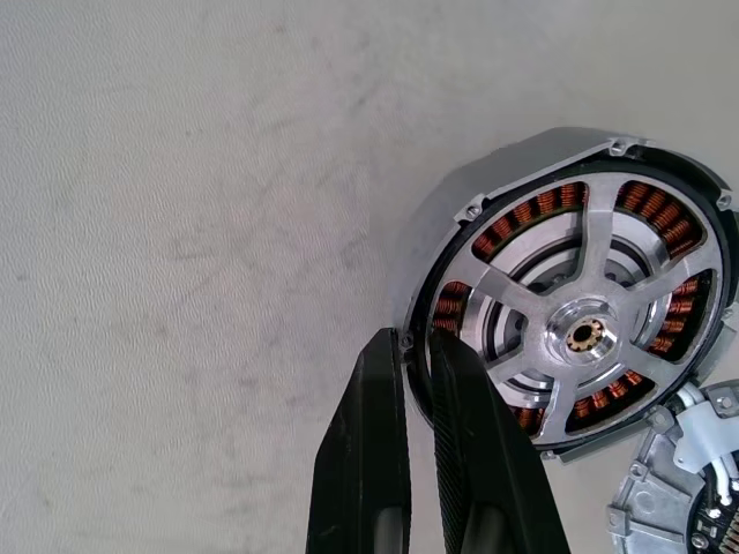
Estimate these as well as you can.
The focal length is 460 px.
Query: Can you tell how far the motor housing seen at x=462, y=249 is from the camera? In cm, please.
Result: 9.4 cm.
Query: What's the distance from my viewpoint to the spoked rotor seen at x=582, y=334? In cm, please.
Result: 10.3 cm.
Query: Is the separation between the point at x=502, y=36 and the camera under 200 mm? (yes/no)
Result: Yes.
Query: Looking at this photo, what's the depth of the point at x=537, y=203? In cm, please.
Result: 9.5 cm.
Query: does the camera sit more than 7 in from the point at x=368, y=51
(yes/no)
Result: No.
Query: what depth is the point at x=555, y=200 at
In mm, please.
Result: 96 mm.
